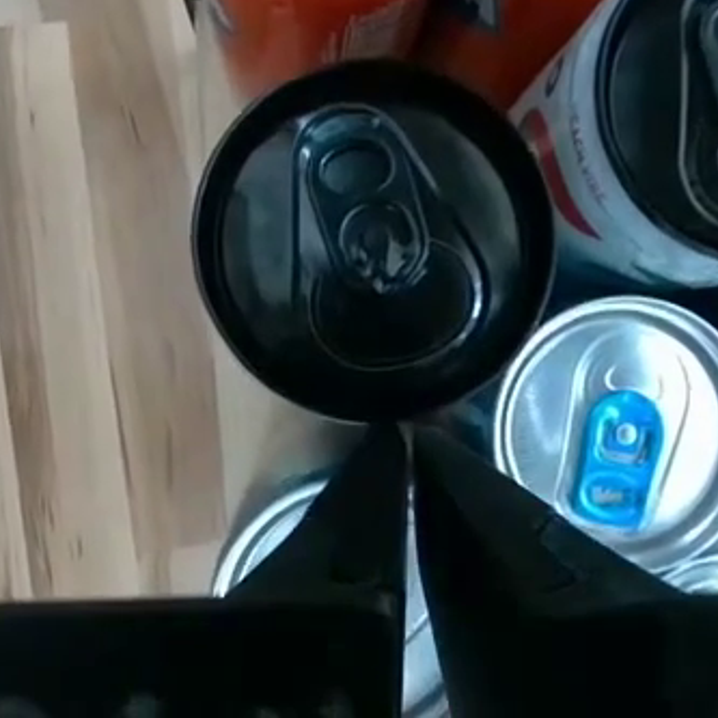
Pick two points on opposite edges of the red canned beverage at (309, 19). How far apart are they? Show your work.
Physical size ≈ 4.9 cm
Endpoints: (214, 19), (421, 19)
Size in pixels = 421 − 214 = 207 px
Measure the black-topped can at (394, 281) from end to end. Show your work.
Physical size ≈ 5.4 cm
Endpoints: (295, 82), (454, 400)
Size in pixels = √((454 − 295)² + (400 − 82)²) = 356 px
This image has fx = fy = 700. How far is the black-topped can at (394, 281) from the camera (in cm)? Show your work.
Distance = focal length × physical size ÷ size in pixels = 700 × 5.4 ÷ 356 = 10.6 cm
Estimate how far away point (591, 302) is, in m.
0.126
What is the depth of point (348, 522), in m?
0.071
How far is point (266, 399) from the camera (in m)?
0.299
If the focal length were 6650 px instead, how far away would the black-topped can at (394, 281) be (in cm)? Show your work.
Distance = focal length × physical size ÷ size in pixels = 6650 × 5.4 ÷ 356 = 100.9 cm
